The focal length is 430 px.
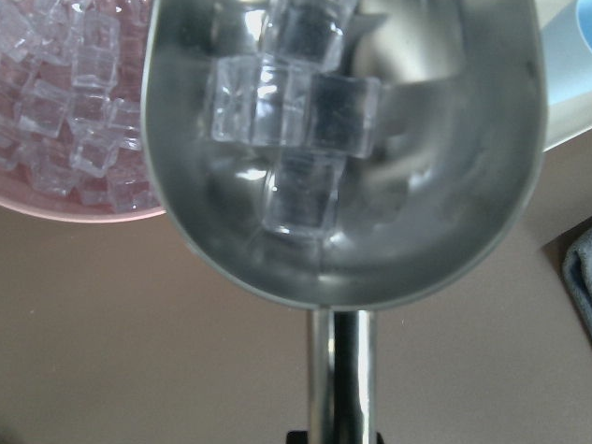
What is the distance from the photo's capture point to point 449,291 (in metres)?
0.342

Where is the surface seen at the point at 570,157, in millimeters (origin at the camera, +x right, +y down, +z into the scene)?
(250, -59, 393)

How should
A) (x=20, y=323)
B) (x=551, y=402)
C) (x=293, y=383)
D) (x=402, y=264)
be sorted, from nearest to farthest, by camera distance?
(x=402, y=264)
(x=20, y=323)
(x=293, y=383)
(x=551, y=402)

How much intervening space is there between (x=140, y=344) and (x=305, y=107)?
8.38 inches

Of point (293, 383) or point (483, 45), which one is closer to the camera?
point (483, 45)

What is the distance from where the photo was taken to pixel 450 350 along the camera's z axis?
0.335 m

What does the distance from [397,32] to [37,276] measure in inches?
9.97

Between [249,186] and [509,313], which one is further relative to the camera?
[509,313]

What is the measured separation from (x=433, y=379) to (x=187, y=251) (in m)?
0.207

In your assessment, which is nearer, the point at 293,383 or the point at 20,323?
the point at 20,323

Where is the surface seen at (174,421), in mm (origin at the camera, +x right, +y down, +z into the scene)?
(-78, 128, 278)

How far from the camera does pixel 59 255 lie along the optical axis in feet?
0.902

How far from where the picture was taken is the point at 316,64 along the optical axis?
0.133 metres

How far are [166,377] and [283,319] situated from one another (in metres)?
0.085

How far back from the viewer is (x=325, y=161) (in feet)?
0.435

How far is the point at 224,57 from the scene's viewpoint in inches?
5.30

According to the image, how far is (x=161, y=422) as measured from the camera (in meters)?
0.276

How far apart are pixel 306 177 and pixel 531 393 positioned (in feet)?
1.066

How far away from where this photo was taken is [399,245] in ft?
0.426

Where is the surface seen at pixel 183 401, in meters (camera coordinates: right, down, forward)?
(-0.073, 0.117, 0.281)

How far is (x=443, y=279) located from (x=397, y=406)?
23.3 centimetres

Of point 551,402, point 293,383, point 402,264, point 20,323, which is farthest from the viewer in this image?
point 551,402

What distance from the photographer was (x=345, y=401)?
0.336 feet
